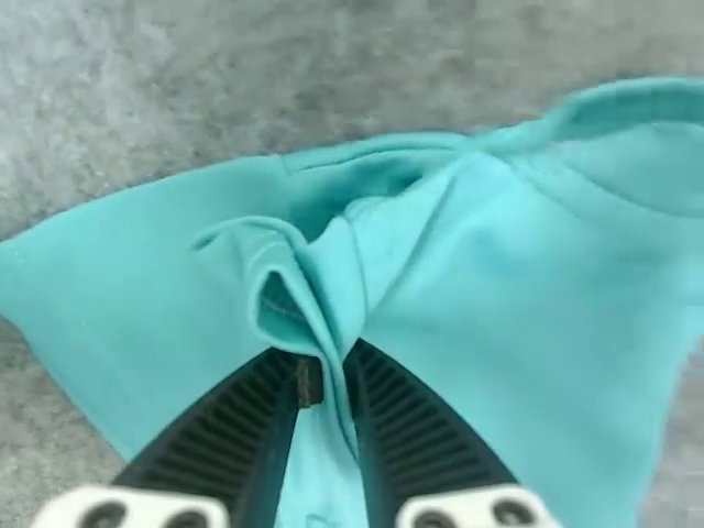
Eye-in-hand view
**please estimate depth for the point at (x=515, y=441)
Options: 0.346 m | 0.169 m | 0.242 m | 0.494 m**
0.169 m

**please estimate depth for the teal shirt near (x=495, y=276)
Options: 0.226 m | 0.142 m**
0.142 m

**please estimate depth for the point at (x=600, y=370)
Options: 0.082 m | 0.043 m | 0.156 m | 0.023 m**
0.156 m

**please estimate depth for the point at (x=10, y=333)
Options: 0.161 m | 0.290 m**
0.161 m

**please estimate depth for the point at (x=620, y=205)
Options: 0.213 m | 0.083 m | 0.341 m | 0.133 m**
0.133 m

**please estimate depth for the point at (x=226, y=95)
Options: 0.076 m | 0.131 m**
0.131 m

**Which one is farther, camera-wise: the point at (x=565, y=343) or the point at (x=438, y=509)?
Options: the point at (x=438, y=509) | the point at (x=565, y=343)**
the point at (x=565, y=343)

